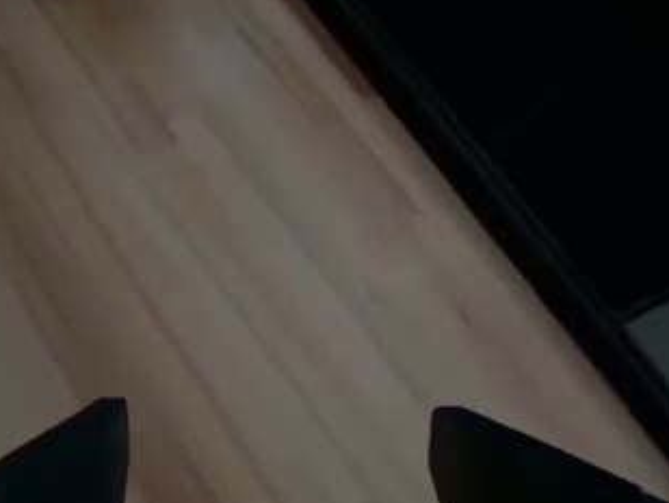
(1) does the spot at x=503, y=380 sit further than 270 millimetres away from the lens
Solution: yes
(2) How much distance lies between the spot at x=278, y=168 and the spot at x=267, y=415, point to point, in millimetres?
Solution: Around 143 millimetres, point to point.
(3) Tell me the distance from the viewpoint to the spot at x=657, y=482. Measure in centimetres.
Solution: It's 41.0 centimetres away.
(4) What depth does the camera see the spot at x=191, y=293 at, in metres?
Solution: The spot at x=191, y=293 sits about 0.314 metres away.
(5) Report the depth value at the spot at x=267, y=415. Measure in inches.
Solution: That's 11.9 inches.
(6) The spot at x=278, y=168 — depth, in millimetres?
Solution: About 385 millimetres from the camera.
